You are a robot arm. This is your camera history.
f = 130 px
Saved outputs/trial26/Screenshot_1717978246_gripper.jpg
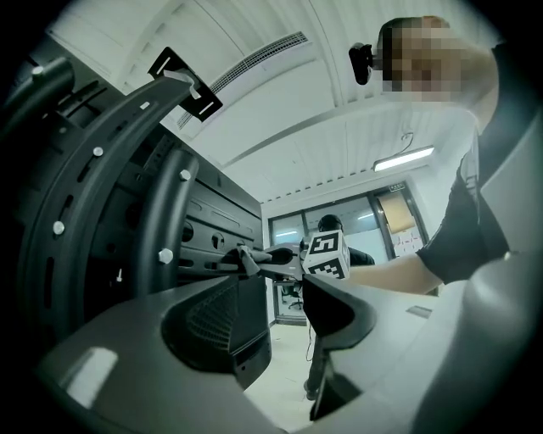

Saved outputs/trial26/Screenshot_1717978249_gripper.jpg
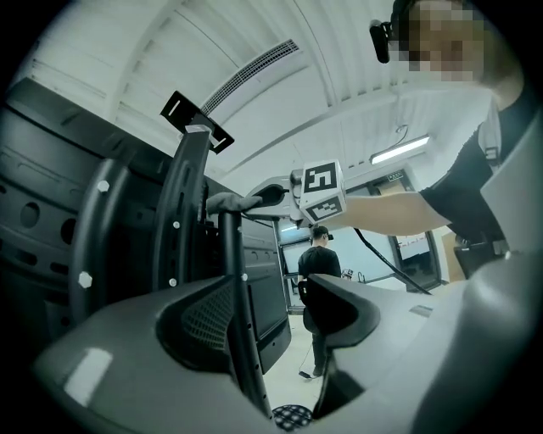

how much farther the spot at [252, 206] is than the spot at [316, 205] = 0.07 m
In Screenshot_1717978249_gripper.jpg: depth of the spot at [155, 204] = 0.23 m
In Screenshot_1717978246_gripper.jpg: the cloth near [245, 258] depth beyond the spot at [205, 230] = 0.05 m
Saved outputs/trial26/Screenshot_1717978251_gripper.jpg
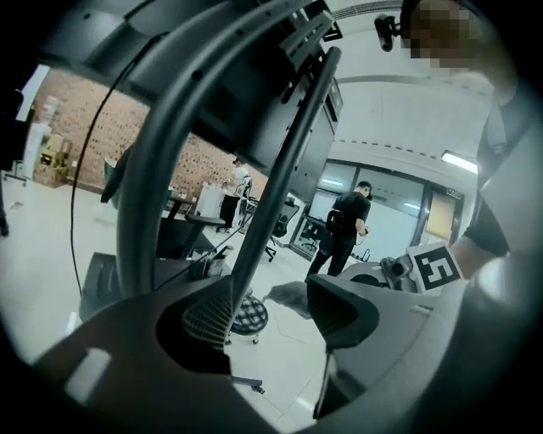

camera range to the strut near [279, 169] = 0.24 m
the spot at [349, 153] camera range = 2.64 m
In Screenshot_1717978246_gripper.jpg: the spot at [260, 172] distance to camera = 2.25 m
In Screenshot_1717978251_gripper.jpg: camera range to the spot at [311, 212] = 3.36 m
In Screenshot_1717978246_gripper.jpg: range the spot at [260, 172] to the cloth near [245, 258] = 2.18 m
